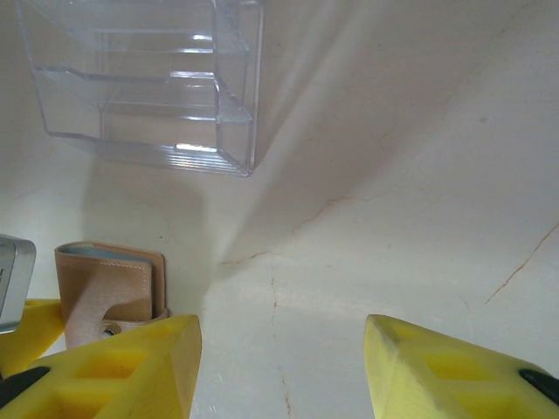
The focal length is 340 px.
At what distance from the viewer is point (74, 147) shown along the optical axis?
0.769ft

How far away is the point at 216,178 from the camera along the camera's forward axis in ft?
0.70

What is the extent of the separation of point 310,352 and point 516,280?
0.415 feet

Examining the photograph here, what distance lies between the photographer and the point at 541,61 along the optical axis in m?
0.16

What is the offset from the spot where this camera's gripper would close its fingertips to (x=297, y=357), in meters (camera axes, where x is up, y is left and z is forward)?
(-0.064, -0.012, 0.131)

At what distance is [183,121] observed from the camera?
0.689 feet

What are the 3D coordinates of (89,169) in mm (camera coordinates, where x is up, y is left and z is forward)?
(27, 130, 235)

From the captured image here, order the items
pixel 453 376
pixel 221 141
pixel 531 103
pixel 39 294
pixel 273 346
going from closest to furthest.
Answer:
pixel 453 376 < pixel 531 103 < pixel 221 141 < pixel 273 346 < pixel 39 294

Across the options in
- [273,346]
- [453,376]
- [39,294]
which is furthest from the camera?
[39,294]

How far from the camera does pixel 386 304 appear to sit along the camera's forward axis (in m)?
0.20

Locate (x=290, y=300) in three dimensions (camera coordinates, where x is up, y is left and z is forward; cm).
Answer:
(-5.8, -0.8, 21.8)

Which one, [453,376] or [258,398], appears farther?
[258,398]

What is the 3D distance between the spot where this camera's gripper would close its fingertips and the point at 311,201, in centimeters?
11.5

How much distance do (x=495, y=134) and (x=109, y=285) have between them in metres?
0.24

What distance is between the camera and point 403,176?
0.609ft

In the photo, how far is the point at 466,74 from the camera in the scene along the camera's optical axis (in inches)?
6.62

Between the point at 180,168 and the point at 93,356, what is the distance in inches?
6.33

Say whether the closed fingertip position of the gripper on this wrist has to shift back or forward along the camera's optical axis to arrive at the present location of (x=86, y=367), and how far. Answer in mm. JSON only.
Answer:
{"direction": "back", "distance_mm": 28}

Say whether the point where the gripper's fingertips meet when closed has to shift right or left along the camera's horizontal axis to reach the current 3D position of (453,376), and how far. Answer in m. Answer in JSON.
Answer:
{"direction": "right", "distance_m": 0.036}

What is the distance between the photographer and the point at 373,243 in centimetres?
19.7

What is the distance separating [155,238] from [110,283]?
41 millimetres

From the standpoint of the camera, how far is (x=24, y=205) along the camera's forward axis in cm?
25.7

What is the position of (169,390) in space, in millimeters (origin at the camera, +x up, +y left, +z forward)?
(-37, 22, 70)

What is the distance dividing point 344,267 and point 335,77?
108 mm

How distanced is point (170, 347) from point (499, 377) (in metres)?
0.06

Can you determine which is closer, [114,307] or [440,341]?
[440,341]

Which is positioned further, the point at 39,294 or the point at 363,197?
the point at 39,294
